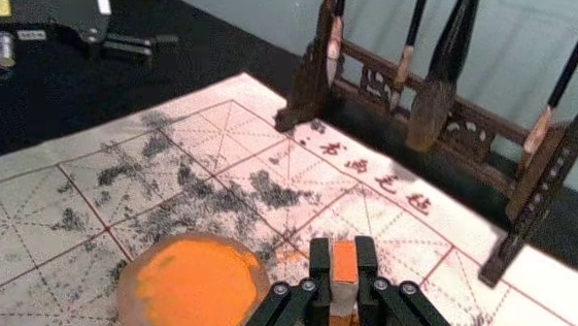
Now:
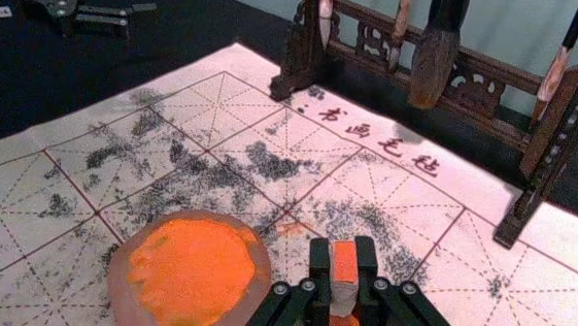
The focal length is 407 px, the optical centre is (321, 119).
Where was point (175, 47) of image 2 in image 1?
[186, 73]
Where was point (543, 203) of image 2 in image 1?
[525, 247]
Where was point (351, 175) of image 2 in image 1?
[348, 208]
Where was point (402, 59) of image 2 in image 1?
[402, 103]
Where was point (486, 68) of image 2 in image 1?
[479, 118]
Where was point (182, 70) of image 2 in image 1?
[192, 96]
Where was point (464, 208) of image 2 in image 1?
[452, 247]
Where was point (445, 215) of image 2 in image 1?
[435, 252]
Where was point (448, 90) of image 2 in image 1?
[443, 134]
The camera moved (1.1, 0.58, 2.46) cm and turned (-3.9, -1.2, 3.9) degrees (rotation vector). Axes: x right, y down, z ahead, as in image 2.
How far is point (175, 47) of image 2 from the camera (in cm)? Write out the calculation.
Match in image 1: (186, 73)
Lens distortion: small
Without the rotation = (186, 73) rotated by (3.9, 1.2, -3.9) degrees = (190, 54)
Parallax in x = 190 - 175 = 15 px
Pixels from centre = 190 - 321 = -131 px
Depth = (focal length · move right - pixels from centre · move ahead) / parallax = (407 · 1.1 - (-131) · 2.46) / 15 = (447.7 - (-322.26)) / 15 = 769.96 / 15 = 51.3 cm
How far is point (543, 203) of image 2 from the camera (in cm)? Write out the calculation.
Match in image 1: (525, 247)
Lens distortion: small
Without the rotation = (525, 247) rotated by (3.9, 1.2, -3.9) degrees = (539, 204)
Parallax in x = 539 - 543 = -4 px, too small to triangulate
Estimated depth ≈ 32.4 cm
